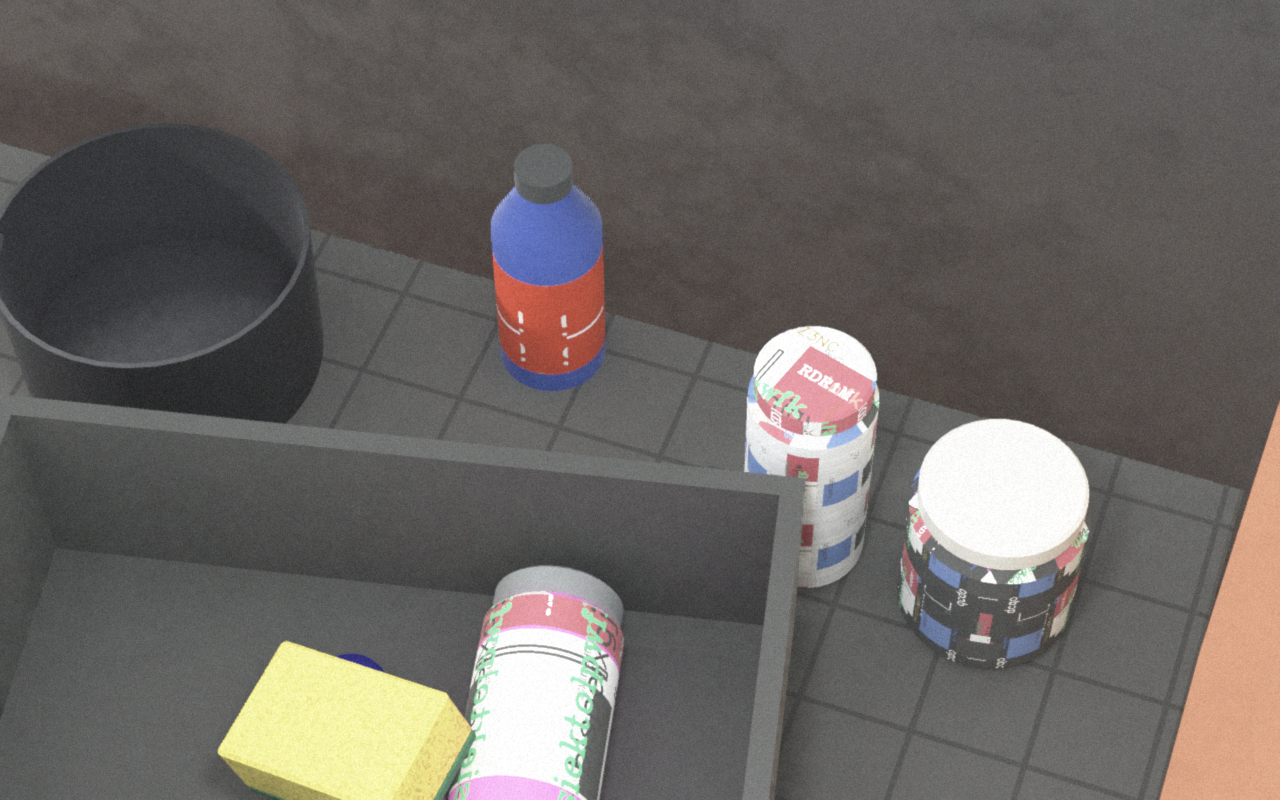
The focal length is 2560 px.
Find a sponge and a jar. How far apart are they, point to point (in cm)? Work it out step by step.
Sponge: pixel (344, 733), depth ≈ 118.1 cm
Jar: pixel (543, 688), depth ≈ 121.2 cm
Gap in the image plane ≈ 9.2 cm
Depth gap = 121.2 - 118.1 = 3.1 cm
Total distance = √(gap in the image plane² + depth gap²) = √(9.2² + 3.1²) = 9.7 cm
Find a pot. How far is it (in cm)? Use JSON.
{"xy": [163, 276], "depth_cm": 145.7}
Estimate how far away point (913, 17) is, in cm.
144.4
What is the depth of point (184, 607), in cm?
132.4
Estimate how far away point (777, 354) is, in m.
1.238
